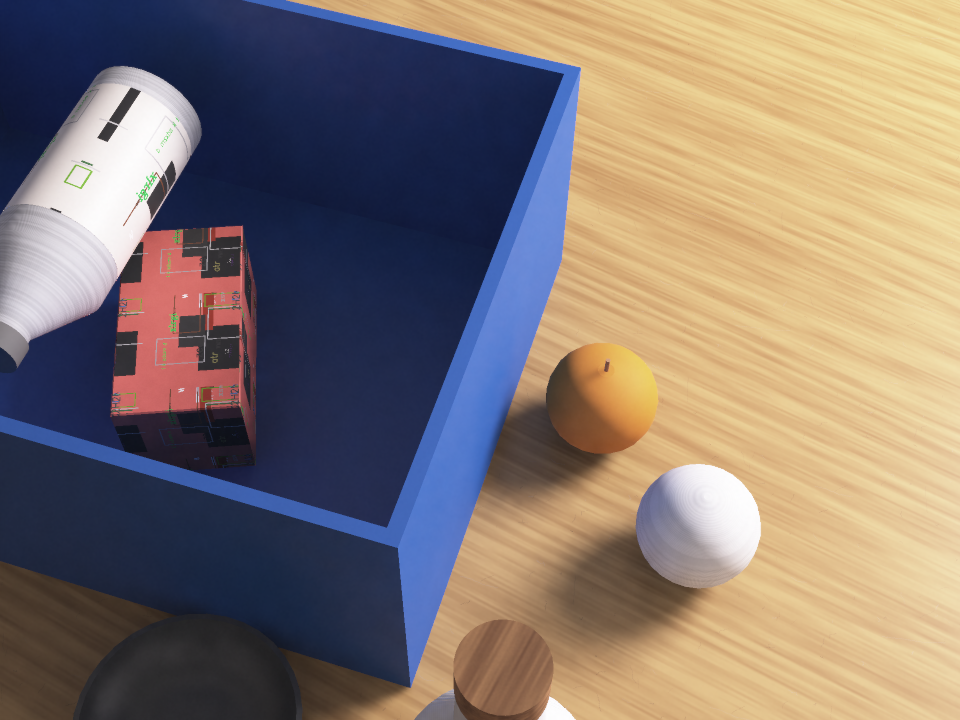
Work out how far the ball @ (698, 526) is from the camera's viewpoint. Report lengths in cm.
The camera is 69.0 cm from the ball @ (698, 526).

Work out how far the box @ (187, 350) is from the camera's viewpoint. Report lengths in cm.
The camera is 73.9 cm from the box @ (187, 350).

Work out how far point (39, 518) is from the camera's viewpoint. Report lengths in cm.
The camera is 66.8 cm from point (39, 518).

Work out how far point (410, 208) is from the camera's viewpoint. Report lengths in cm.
The camera is 85.6 cm from point (410, 208).

